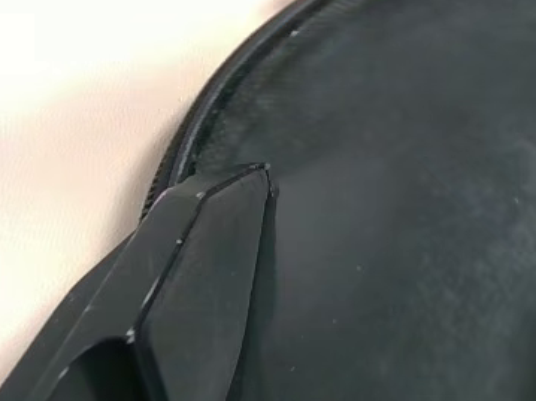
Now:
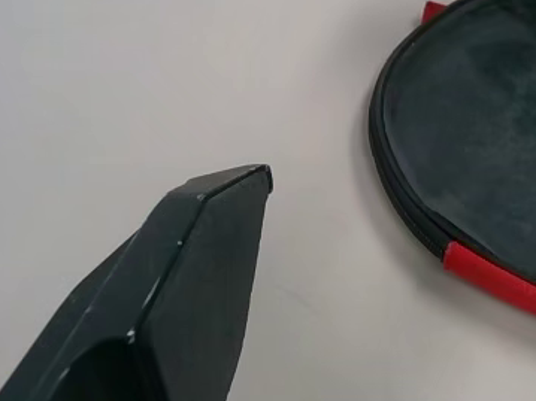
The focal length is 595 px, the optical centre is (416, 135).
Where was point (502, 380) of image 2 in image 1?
out of view
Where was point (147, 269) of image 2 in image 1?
on the gripper
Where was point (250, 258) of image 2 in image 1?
on the gripper
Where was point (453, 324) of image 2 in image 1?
out of view
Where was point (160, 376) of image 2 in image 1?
on the gripper
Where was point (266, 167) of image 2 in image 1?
on the gripper
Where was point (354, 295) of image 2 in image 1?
out of view
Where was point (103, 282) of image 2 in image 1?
on the gripper
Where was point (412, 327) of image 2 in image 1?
out of view
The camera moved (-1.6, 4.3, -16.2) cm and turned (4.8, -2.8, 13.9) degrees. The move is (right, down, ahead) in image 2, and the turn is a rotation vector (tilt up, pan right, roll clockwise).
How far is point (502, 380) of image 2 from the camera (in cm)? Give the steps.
Same point in image 1: out of view, so can't triangulate
Estimated depth ≈ 20.1 cm
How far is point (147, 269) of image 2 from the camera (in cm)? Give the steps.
Same point in image 1: it moves with the camera, so can't triangulate
Estimated depth ≈ 6.5 cm
